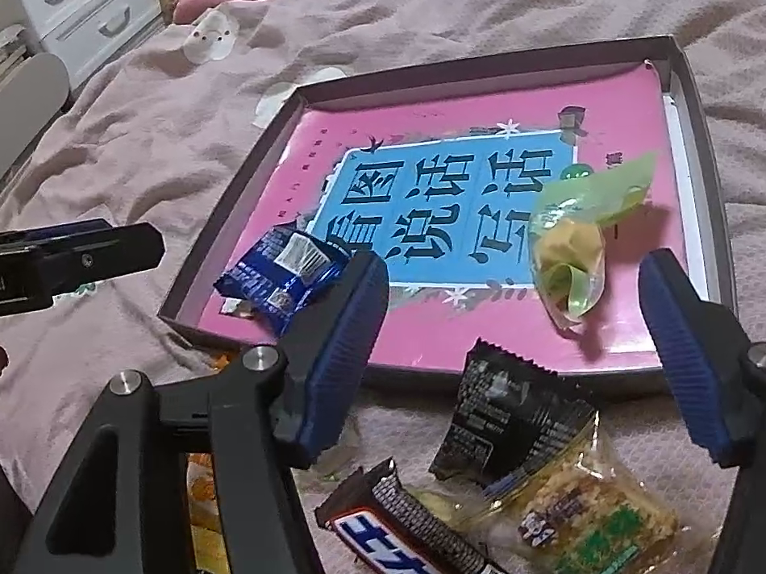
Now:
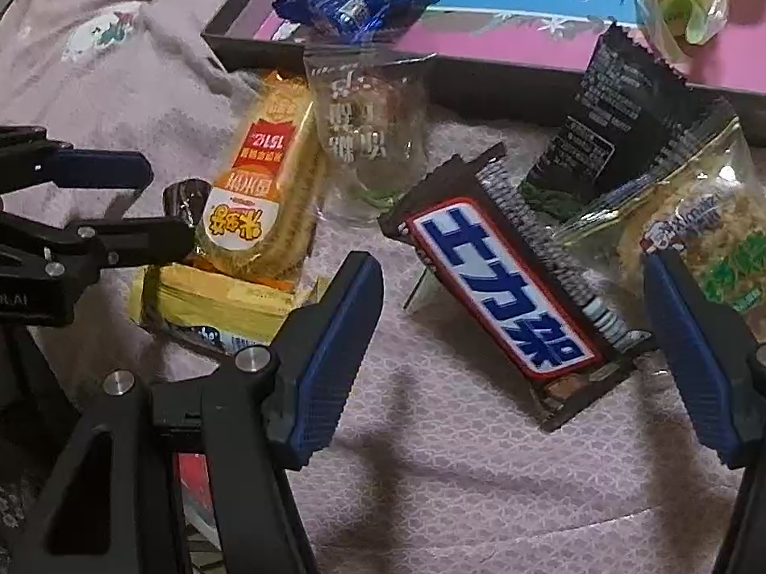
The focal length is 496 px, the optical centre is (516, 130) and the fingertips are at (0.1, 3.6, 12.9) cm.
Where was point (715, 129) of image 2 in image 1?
[578, 425]
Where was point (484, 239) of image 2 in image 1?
[386, 536]
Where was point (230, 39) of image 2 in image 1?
[179, 325]
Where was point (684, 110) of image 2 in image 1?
[556, 402]
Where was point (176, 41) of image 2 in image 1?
[139, 310]
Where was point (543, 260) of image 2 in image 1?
[434, 549]
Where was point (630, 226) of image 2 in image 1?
[513, 511]
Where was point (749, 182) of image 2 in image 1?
[613, 465]
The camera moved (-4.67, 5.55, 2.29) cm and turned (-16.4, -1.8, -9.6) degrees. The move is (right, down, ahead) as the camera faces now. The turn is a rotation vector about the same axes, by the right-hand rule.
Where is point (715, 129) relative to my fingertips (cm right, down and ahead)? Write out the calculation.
In image 1: (578, 425)
Lens distortion: noticeable, but triangulation still works here
With the camera's turn undone = (578, 425) rotated by (16.4, 1.8, 9.6) degrees = (552, 264)
Parallax in x = 552 − 715 = -163 px
Pixels from centre = 552 − 516 = 36 px
Depth = (focal length × move right − pixels from centre × move ahead) / parallax = (496 × (-4.67) − 36 × 2.29) / (-163) = (-2316.32 − 82.44) / (-163) = -2398.76 / (-163) = 14.7 cm
Right of the camera ≈ 6.2 cm
Down from the camera ≈ 0.0 cm
Offset = (right, down, depth) − fingertips = (6.2, 0.0, 14.7) − (0.1, 3.6, 12.9) = (6.1, -3.6, 1.8) cm
Would closing now pinch that exact spot? no
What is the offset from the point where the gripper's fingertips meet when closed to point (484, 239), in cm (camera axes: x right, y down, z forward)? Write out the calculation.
In image 1: (386, 536)
Lens distortion: too large to triangulate
Depth by eye ≈ 12.3 cm
Right of the camera = (x − centre x) × depth / focal length = (484 − 516) × 12.3 / 496 = -0.8 cm
Down from the camera = (y − centre y) × depth / focal length = (239 − 130) × 12.3 / 496 = 2.7 cm
Offset = (right, down, depth) − fingertips = (-0.8, 2.7, 12.3) − (0.1, 3.6, 12.9) = (-0.9, -0.9, -0.6) cm
Would closing now pinch that exact spot? maybe
